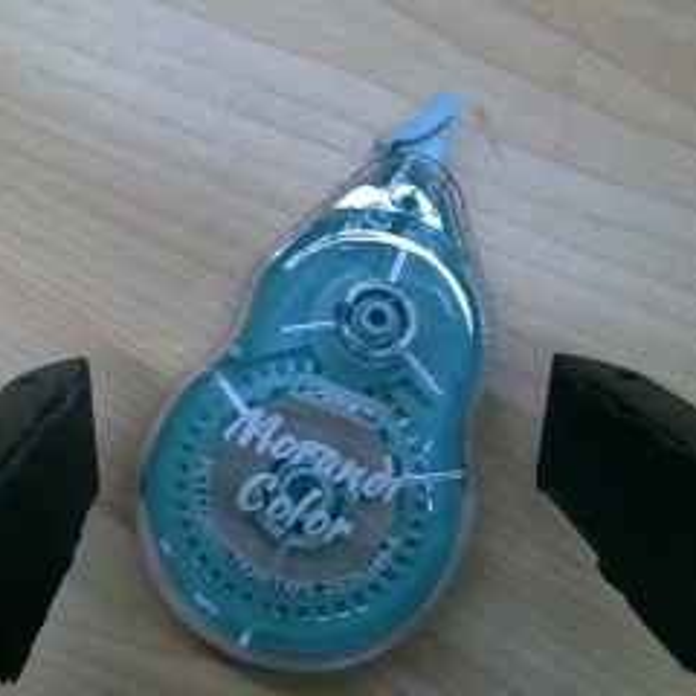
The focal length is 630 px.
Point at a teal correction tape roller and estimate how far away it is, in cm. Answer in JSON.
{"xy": [308, 488], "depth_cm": 9.2}
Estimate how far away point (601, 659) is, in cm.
10.4
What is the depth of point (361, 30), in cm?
11.8
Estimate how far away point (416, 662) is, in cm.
10.4
